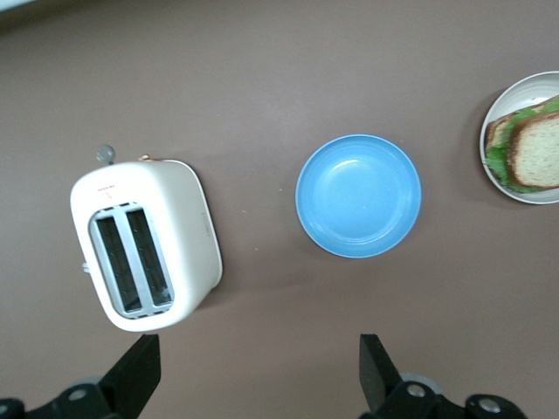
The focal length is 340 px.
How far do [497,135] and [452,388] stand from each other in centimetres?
44.2

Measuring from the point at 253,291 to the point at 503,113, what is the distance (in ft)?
1.645

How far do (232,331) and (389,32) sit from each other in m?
0.566

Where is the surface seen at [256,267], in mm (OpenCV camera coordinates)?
(-46, 95, 592)

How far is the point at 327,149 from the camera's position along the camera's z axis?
540mm

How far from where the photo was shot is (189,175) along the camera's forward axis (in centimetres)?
53.8

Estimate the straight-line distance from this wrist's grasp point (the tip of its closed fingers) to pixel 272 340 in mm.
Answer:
475

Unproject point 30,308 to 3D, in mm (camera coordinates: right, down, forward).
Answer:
(-474, 179, 630)

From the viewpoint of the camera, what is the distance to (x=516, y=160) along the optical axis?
478mm

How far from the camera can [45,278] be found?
0.620 metres

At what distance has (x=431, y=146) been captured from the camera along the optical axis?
1.792 feet

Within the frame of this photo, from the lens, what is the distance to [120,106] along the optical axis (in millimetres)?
567

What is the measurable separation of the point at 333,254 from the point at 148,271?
297 millimetres

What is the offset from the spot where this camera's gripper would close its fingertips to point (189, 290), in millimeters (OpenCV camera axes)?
(-110, 38, 277)

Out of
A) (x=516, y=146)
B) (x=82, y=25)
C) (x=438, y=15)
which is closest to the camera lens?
(x=516, y=146)

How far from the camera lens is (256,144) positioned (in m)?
0.562

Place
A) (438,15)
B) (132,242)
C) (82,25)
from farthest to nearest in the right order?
(82,25) > (438,15) > (132,242)

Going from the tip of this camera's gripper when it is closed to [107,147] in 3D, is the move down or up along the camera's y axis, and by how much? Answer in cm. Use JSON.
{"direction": "up", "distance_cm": 14.9}

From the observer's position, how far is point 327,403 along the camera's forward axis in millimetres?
621

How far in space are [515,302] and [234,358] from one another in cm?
50.1

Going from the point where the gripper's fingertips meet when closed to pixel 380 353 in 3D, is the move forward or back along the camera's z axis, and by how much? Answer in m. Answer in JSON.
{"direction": "back", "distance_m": 0.036}

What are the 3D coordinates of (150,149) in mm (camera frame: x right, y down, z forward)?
(-224, -108, 574)

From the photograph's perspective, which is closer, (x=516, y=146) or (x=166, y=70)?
(x=516, y=146)

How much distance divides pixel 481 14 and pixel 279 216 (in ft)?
1.455

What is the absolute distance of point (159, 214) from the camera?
0.423m

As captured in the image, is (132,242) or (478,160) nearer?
(132,242)

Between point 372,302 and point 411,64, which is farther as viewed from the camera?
point 372,302
